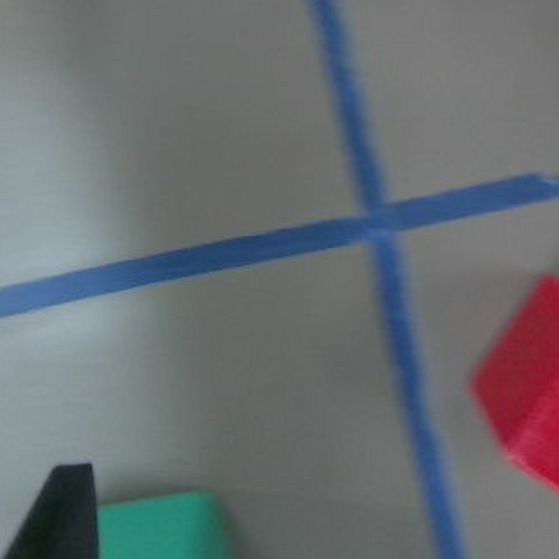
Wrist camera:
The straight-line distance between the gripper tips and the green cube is 0.117 meters.
